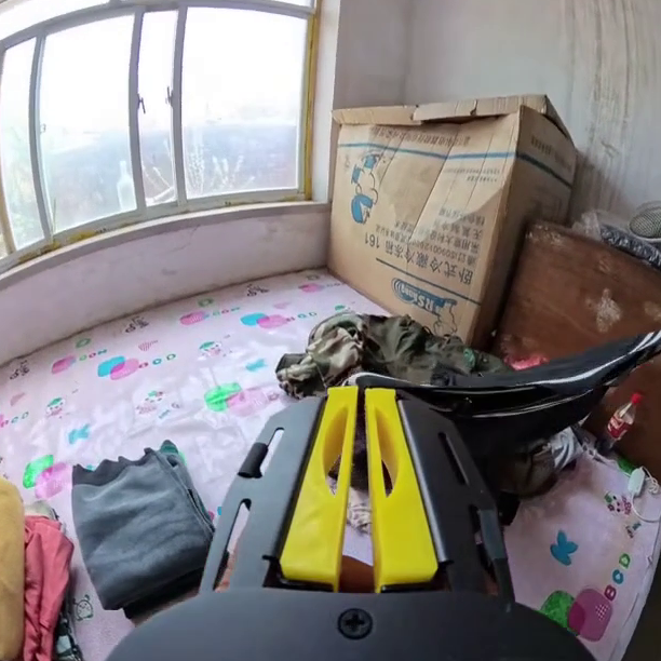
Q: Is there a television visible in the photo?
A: No, there is no television visible in the photo.
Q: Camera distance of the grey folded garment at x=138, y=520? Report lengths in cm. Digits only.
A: 48.9
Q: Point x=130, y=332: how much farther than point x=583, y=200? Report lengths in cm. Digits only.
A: 34.5
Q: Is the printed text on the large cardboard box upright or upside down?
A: The printed text on the cardboard box is upside down.
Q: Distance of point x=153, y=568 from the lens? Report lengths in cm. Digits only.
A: 40.7
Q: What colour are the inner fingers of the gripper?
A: Bright yellow
